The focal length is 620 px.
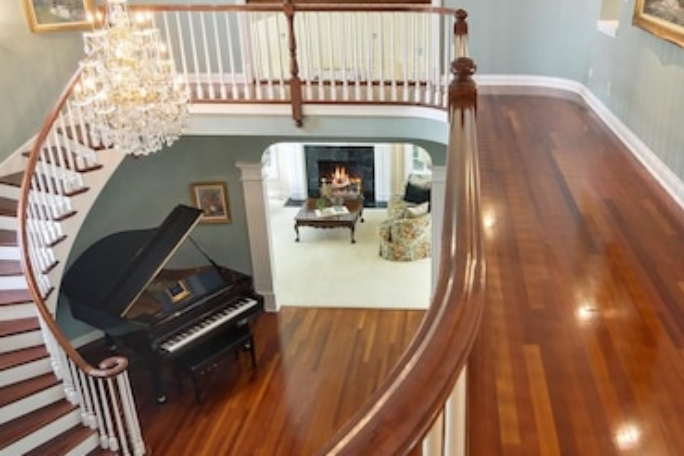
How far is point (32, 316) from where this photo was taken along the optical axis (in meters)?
6.33

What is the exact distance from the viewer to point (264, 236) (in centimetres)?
861

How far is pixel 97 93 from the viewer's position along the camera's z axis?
524 centimetres

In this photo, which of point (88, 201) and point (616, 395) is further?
point (88, 201)

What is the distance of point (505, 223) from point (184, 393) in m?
4.76

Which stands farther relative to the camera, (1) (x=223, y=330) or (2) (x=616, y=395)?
(1) (x=223, y=330)

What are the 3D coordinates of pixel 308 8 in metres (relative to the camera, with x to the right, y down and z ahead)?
(-0.30, -2.17, 6.27)

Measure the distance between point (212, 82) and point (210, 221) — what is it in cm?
219

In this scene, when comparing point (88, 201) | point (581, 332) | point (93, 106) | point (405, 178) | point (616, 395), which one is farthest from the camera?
point (405, 178)

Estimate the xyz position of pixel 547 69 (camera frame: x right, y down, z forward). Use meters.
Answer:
(2.49, -1.91, 7.22)

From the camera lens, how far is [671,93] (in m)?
3.86

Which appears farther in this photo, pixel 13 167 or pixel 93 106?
pixel 13 167

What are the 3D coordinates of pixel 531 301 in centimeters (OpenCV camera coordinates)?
(83, 32, 261)

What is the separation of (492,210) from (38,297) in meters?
3.90

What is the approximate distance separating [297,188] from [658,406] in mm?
12358

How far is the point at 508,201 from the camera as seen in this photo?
3.77 m

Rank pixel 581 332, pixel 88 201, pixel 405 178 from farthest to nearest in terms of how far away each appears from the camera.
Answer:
pixel 405 178 → pixel 88 201 → pixel 581 332

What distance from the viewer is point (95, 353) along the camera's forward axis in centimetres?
818

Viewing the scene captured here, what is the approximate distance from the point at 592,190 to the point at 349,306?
5.34 m

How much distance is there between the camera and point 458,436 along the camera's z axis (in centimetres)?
87

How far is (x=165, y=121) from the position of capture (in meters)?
5.55

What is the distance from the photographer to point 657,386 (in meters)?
2.03

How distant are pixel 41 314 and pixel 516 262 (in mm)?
4155
